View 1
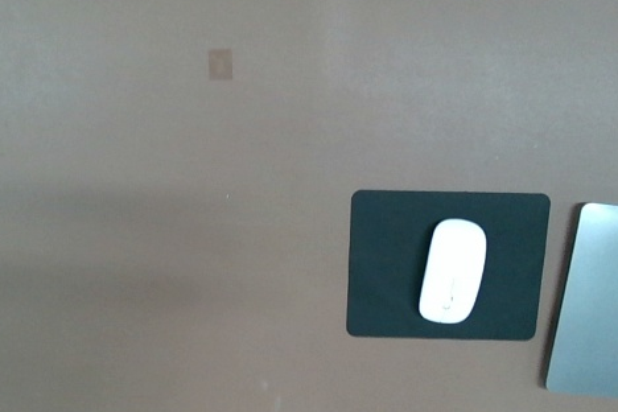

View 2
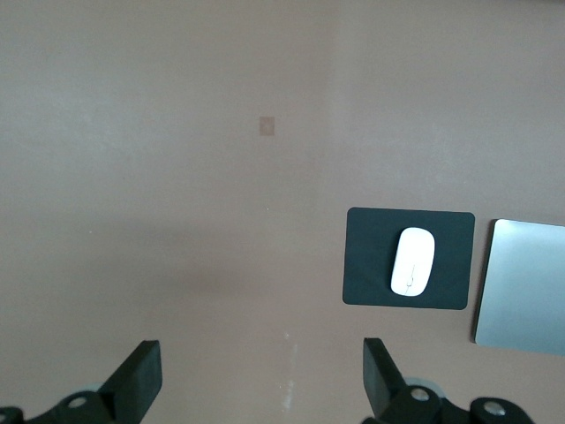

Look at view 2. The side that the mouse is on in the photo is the right.
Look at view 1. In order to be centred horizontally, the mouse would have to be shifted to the left.
